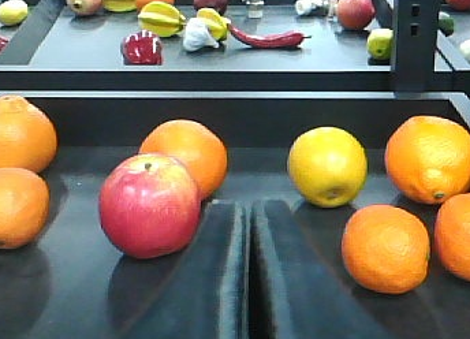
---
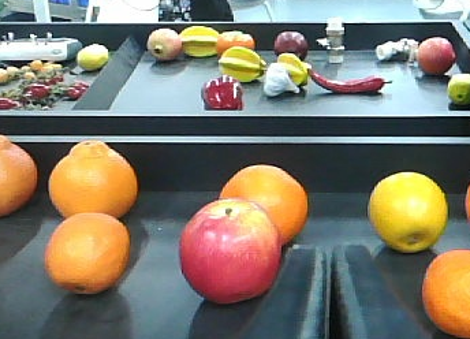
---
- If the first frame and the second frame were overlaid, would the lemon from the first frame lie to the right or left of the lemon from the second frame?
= left
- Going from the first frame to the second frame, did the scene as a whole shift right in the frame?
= yes
